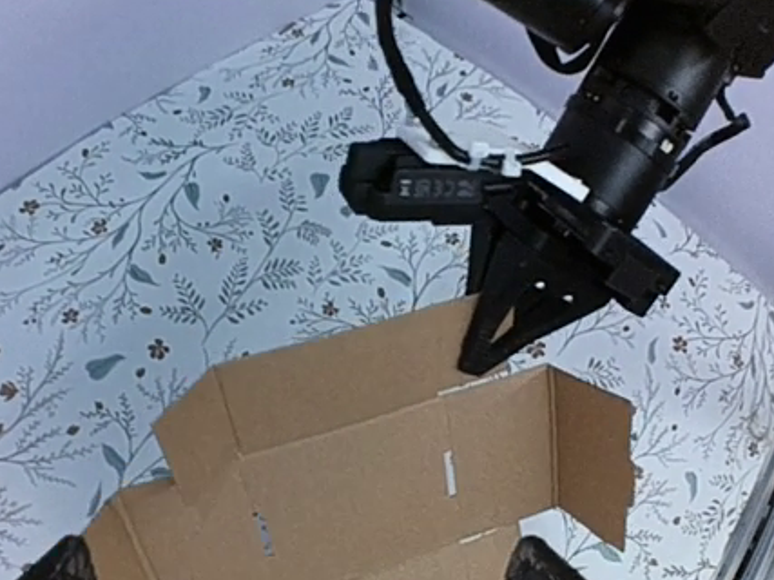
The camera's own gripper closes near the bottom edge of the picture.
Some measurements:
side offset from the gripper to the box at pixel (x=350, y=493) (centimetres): right: 2.5
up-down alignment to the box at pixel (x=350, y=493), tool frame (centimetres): down: 15.0
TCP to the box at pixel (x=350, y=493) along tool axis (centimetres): 16.0
